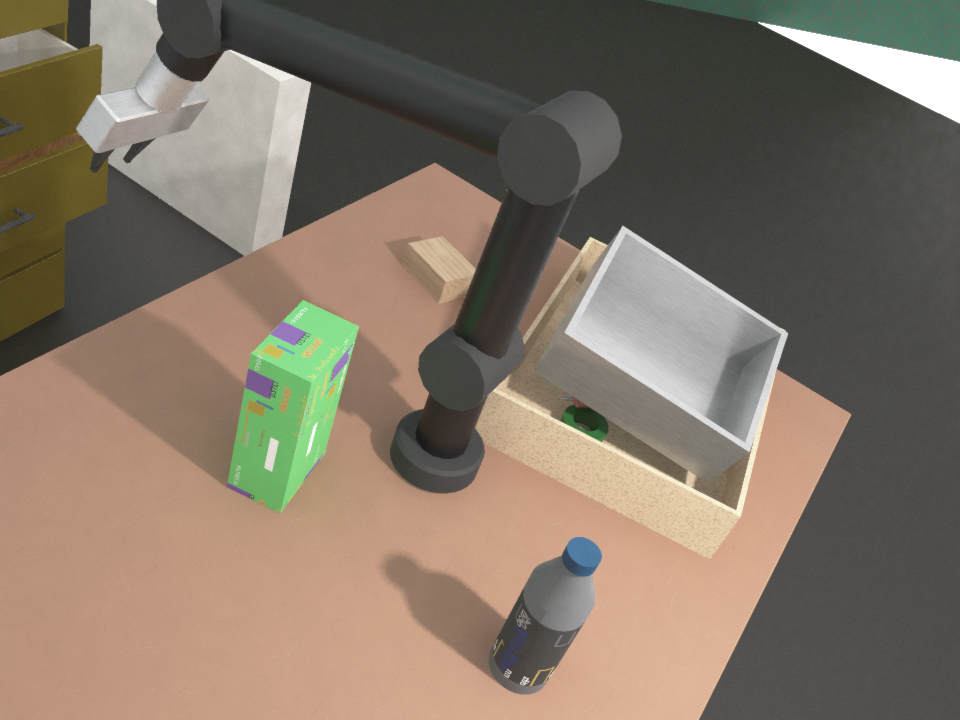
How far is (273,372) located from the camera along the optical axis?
827 mm

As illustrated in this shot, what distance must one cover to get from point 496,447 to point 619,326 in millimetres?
222

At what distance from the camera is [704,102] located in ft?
13.35

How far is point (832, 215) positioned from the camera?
358.0 cm

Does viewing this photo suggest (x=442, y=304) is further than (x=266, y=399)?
Yes

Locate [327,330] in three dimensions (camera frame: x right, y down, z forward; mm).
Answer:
(-140, -27, 874)

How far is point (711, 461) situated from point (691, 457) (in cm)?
2.3

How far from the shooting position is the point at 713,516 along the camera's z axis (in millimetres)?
1018

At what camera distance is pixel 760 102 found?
4268 millimetres

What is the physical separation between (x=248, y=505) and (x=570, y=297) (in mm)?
601

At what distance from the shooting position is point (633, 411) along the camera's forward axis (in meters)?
1.06

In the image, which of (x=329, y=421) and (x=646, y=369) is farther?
(x=646, y=369)

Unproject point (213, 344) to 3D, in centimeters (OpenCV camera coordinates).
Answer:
(-30.2, -1.8, 107.9)

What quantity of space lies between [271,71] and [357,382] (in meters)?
1.22

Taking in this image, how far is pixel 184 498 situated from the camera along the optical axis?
91.1 cm

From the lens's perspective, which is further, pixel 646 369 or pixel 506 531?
pixel 646 369

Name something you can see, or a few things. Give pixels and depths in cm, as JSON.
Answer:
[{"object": "block", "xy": [438, 268], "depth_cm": 125.3}, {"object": "bin", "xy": [668, 351], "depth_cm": 117.1}]

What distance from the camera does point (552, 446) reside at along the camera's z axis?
1.05m
